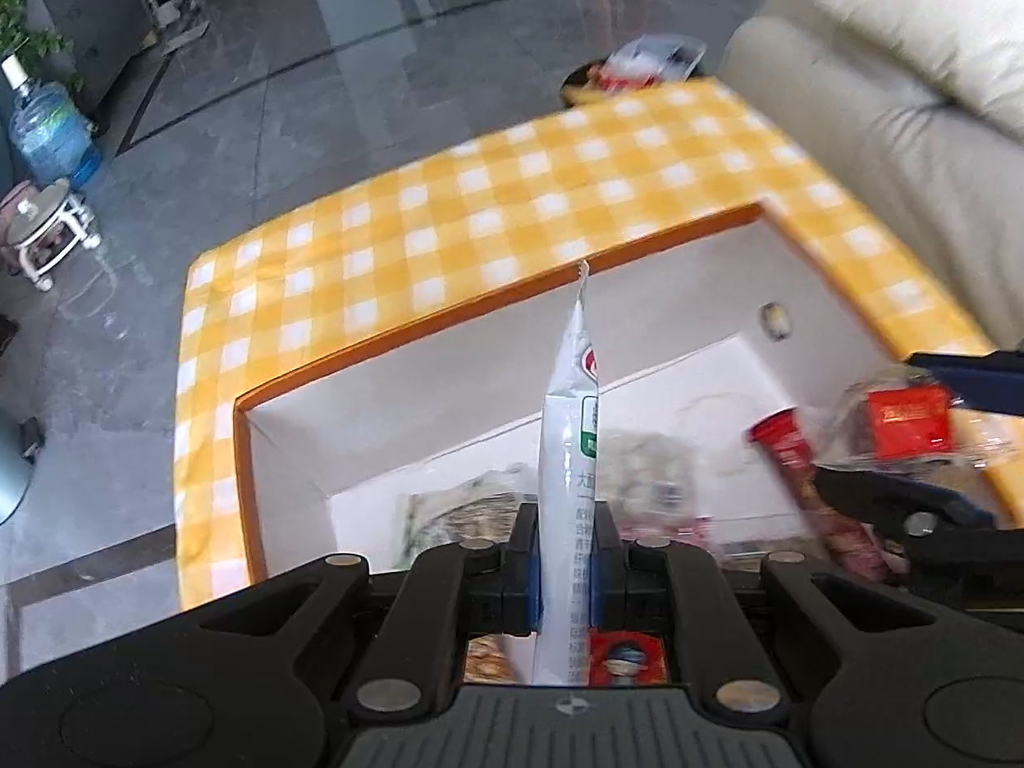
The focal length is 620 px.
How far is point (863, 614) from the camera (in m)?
0.079
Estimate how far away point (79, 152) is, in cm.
147.8
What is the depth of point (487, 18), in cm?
174.9
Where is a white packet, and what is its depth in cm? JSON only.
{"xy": [569, 421], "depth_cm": 12.0}
